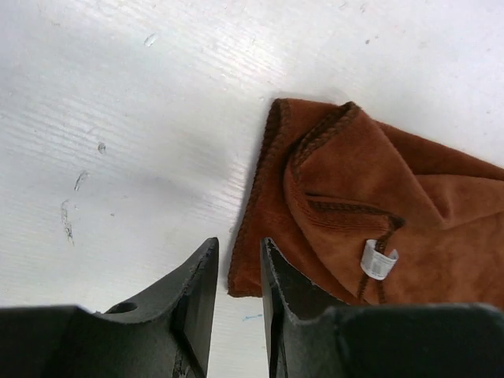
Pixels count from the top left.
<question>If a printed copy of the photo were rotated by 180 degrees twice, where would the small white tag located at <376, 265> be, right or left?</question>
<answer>right</answer>
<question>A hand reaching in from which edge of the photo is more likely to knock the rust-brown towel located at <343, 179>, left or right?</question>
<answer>right</answer>
